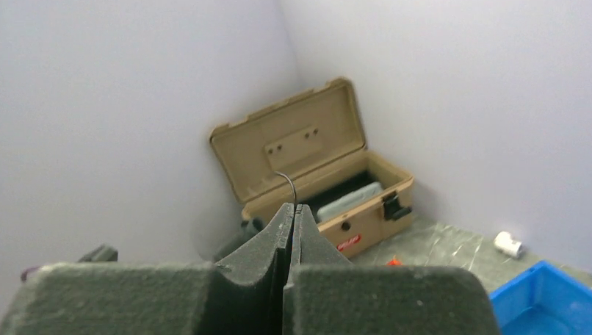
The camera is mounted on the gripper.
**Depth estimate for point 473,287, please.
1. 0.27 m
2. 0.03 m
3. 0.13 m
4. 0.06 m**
2.

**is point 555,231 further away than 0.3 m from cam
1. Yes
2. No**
1.

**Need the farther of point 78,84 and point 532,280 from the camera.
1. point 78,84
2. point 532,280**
1.

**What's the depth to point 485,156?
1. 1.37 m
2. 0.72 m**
2.

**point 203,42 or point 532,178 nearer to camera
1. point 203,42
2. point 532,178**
2.

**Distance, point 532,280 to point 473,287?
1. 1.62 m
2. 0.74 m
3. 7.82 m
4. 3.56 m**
2.

